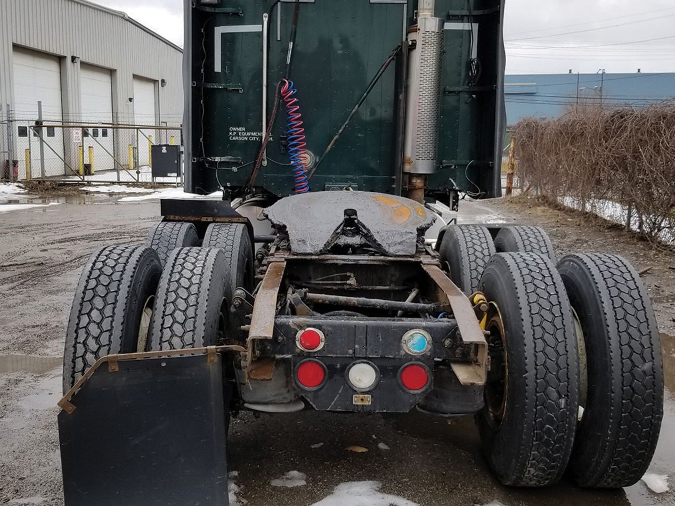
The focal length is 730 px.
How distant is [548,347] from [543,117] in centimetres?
1684

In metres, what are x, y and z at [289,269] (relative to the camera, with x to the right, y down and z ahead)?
(-0.27, 0.09, 4.10)

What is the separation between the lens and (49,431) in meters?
4.06

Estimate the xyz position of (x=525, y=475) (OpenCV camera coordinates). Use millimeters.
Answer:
(817, 971, 3253)

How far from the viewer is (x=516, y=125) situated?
19193mm

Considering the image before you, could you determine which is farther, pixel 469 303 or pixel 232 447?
pixel 232 447

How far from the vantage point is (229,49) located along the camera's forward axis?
5996 mm

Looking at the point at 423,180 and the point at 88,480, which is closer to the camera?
the point at 88,480

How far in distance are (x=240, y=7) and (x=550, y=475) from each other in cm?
436

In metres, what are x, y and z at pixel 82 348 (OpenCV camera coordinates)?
(-1.14, 0.43, 3.21)

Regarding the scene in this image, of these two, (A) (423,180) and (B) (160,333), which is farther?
(A) (423,180)

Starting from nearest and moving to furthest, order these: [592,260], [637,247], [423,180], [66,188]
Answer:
[592,260]
[423,180]
[637,247]
[66,188]

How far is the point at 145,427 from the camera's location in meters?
2.89

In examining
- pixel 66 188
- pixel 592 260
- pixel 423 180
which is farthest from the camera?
pixel 66 188

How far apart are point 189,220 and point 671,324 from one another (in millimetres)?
4339

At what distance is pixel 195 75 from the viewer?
19.4ft

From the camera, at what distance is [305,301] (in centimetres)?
368

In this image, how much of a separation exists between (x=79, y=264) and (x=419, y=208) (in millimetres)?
5964

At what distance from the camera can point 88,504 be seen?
2877mm

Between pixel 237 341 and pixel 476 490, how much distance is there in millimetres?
1382

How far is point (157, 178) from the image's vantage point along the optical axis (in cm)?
2418

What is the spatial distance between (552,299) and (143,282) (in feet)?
6.21

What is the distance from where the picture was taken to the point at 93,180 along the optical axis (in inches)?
929
